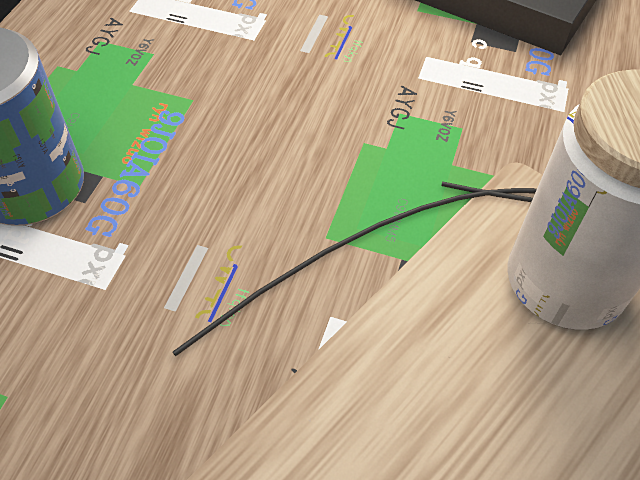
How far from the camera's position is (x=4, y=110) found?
391mm

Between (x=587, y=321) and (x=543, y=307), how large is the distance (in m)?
0.03

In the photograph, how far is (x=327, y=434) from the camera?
0.39 meters

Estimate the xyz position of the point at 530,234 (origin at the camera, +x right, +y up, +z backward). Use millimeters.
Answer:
(120, 3, -400)

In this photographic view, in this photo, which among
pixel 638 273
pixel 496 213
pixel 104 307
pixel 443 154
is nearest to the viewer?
pixel 638 273

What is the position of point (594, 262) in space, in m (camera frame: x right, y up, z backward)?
(0.144, -0.012, -0.368)

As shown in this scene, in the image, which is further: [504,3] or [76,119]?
[504,3]

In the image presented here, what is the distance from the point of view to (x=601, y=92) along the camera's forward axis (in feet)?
1.11

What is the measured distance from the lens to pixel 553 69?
56.7 centimetres

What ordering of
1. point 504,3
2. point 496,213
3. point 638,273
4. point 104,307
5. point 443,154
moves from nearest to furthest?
1. point 638,273
2. point 104,307
3. point 496,213
4. point 443,154
5. point 504,3

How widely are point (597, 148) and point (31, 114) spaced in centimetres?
30.9

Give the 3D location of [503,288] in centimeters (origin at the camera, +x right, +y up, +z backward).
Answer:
(11.7, -3.1, -44.6)

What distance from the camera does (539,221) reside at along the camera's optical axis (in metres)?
0.39

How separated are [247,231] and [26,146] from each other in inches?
5.72

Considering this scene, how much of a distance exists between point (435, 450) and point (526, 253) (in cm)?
12.4

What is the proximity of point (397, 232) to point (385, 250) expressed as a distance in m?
0.02

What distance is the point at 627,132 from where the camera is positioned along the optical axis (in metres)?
0.32

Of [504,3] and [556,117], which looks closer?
[556,117]

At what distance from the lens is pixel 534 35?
0.57m

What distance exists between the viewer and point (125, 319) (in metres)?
0.43

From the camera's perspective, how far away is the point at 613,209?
1.098 ft

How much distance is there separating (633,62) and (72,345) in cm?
48.0

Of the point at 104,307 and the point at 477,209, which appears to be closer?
the point at 104,307
